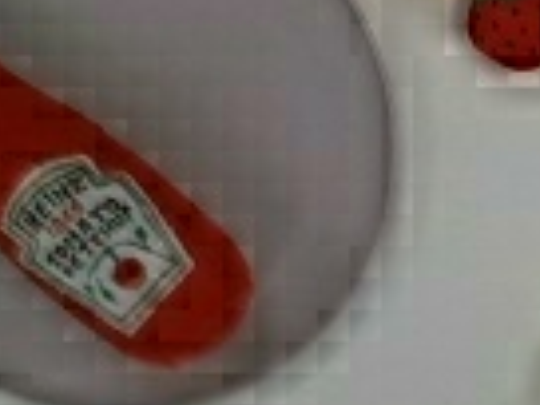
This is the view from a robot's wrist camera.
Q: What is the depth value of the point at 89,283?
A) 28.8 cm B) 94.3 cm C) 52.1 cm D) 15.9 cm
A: C
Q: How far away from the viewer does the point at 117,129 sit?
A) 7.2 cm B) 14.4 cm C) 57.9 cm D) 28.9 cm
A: C
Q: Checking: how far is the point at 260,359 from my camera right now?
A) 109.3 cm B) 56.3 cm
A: B
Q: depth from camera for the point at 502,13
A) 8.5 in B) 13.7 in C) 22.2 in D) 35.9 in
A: C
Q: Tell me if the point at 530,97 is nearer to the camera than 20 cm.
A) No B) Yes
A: A
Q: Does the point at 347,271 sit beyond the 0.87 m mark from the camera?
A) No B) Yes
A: A
